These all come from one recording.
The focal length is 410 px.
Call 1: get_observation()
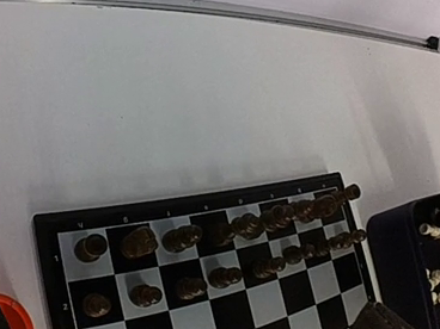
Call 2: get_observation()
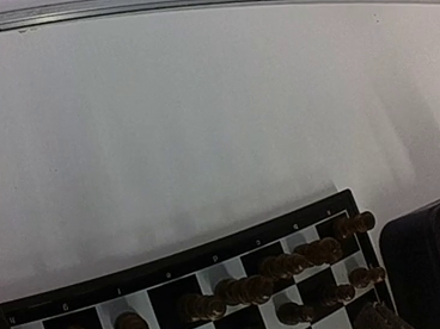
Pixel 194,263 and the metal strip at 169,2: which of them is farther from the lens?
the metal strip at 169,2
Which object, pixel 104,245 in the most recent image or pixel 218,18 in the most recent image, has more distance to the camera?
pixel 218,18 in the most recent image
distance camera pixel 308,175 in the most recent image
31.5 centimetres
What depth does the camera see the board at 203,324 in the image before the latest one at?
27.4 centimetres
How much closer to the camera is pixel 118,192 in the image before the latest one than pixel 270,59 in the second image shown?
4.9 centimetres
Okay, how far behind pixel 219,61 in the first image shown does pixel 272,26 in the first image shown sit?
6.0 centimetres
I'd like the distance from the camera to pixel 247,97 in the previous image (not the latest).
38.7 centimetres
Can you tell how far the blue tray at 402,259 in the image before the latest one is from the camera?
36.5 centimetres
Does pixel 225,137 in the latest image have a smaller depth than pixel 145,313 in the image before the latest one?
no
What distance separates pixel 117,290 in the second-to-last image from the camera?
25.4 centimetres
